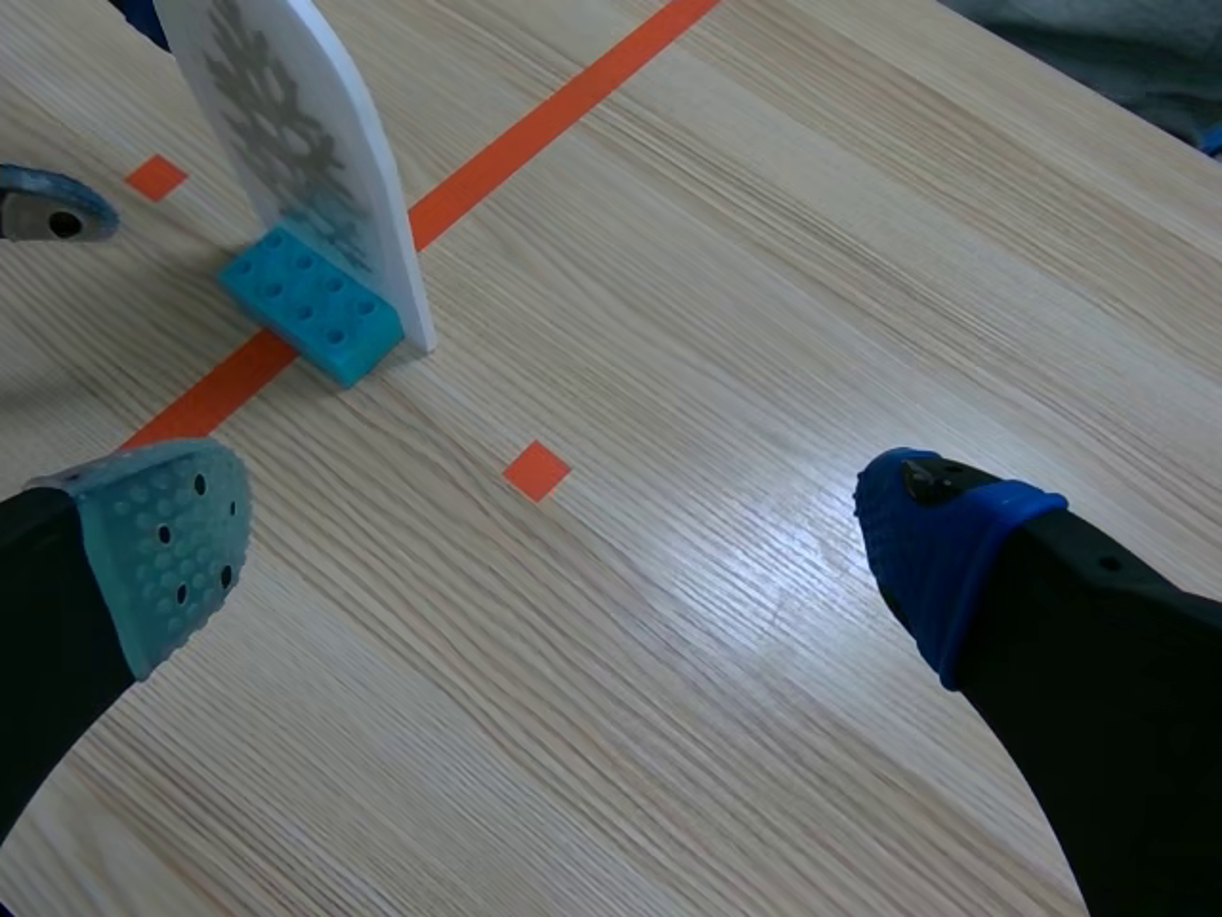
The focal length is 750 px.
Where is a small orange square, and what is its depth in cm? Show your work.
Pixel: (537, 469)
Endpoints: (520, 489), (553, 455)
Size in the image = √((553 - 520)² + (489 - 455)²) = 47 px
Physical size ≈ 1.9 cm
Distance from the camera = focal length × physical size / size in the image = 750 × 1.9 / 47 = 30.3 cm
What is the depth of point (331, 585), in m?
0.269
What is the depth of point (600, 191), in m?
0.357
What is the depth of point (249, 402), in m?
0.292
